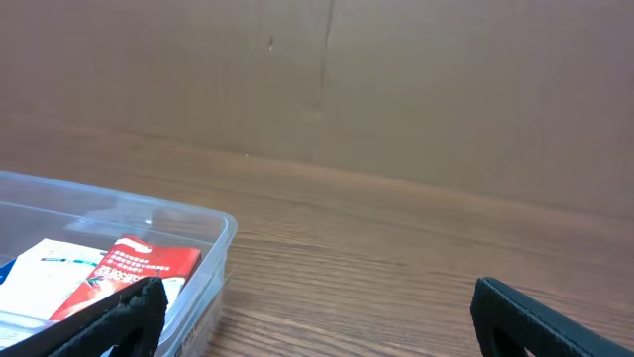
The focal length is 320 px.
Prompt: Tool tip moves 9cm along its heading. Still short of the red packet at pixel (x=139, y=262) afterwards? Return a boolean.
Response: true

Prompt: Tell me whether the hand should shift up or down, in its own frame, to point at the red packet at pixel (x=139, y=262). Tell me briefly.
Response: Move the gripper down.

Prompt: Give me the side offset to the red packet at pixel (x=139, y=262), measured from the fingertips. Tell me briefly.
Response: About 14.1cm to the left, I think.

